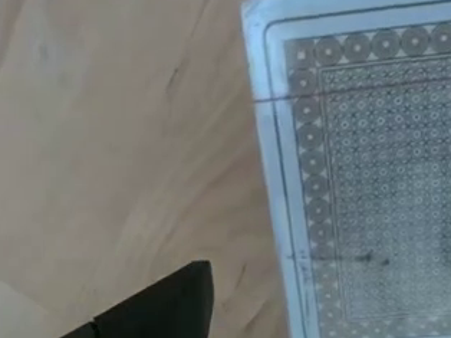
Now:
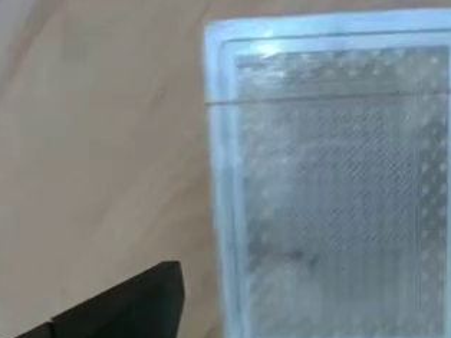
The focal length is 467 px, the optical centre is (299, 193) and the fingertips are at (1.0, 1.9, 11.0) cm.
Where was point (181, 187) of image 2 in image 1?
[208, 183]
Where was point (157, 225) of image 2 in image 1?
[185, 222]
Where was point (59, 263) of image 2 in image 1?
[85, 264]
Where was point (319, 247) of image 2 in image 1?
[390, 249]
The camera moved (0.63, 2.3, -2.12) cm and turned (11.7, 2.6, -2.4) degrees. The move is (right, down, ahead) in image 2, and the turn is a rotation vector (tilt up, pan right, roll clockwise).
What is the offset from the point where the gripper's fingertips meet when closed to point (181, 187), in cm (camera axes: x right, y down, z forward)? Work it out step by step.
Same point in image 1: (208, 183)
Lens distortion: small
Without the rotation = (208, 183) rotated by (-11.7, -2.6, 2.4) degrees = (183, 275)
Parallax in y = 275 − 187 = 88 px
Pixels from centre = 275 − 193 = 82 px
Depth = (focal length × move down − pixels from centre × move ahead) / parallax = (467 × 2.3 − 82 × (-2.12)) / 88 = (1074.1 − (-173.84)) / 88 = 1247.94 / 88 = 14.2 cm
Right of the camera = (x − centre x) × depth / focal length = (181 − 299) × 14.2 / 467 = -3.6 cm
Down from the camera = (y − centre y) × depth / focal length = (187 − 193) × 14.2 / 467 = -0.2 cm
From the fingertips = (right, down, depth) − fingertips = (-3.6, -0.2, 14.2) − (1.0, 1.9, 11.0) = (-4.6, -2.1, 3.2) cm
Between the fingers? no
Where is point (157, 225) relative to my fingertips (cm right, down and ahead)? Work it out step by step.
Same point in image 1: (185, 222)
Lens distortion: small
Without the rotation = (185, 222) rotated by (-11.7, -2.6, 2.4) degrees = (155, 316)
Parallax in y = 316 − 225 = 91 px
Pixels from centre = 316 − 193 = 123 px
Depth = (focal length × move down − pixels from centre × move ahead) / parallax = (467 × 2.3 − 123 × (-2.12)) / 91 = (1074.1 − (-260.76)) / 91 = 1334.86 / 91 = 14.7 cm
Right of the camera = (x − centre x) × depth / focal length = (157 − 299) × 14.7 / 467 = -4.5 cm
Down from the camera = (y − centre y) × depth / focal length = (225 − 193) × 14.7 / 467 = 1.0 cm
From the fingertips = (right, down, depth) − fingertips = (-4.5, 1.0, 14.7) − (1.0, 1.9, 11.0) = (-5.5, -0.9, 3.7) cm
Between the fingers? no
